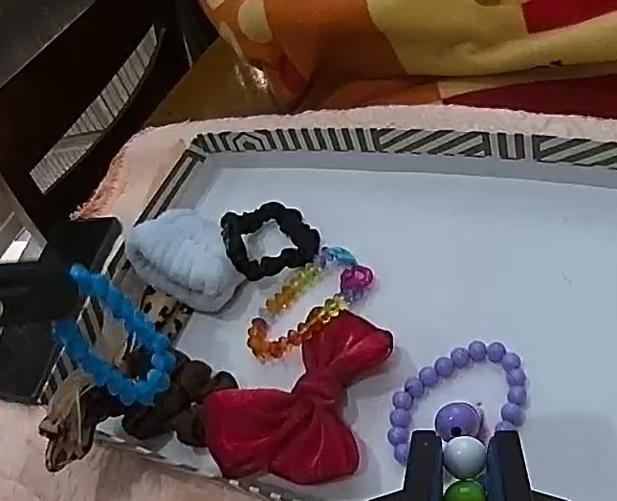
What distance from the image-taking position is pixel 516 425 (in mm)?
248

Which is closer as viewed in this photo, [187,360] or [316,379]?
[316,379]

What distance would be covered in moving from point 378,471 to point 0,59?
3.619ft

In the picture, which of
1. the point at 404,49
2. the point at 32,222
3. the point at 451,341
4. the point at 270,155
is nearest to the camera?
the point at 451,341

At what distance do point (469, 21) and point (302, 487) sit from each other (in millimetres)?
287

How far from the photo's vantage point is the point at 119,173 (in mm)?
488

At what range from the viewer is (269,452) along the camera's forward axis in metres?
0.26

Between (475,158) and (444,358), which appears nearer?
(444,358)

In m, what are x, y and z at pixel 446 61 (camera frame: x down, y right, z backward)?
(-0.126, 0.086, -0.369)

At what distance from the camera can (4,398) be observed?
1.258 ft

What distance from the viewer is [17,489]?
13.04 inches

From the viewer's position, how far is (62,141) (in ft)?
1.91

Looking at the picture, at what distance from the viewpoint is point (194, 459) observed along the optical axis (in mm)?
299

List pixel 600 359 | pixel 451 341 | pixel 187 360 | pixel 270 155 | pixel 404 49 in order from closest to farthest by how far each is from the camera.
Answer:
pixel 600 359 → pixel 451 341 → pixel 187 360 → pixel 404 49 → pixel 270 155

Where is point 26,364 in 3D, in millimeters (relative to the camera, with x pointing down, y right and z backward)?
(76, -210, -391)

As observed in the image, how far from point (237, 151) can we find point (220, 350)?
0.16 m

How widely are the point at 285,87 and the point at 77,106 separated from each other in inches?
10.73

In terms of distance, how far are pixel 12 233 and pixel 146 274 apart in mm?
2123

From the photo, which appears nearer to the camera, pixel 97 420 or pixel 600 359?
pixel 600 359

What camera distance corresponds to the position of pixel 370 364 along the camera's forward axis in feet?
0.91

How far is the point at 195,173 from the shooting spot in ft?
1.43

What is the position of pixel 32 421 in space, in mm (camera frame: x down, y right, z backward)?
(109, -196, -363)

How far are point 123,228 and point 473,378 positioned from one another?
0.999 feet
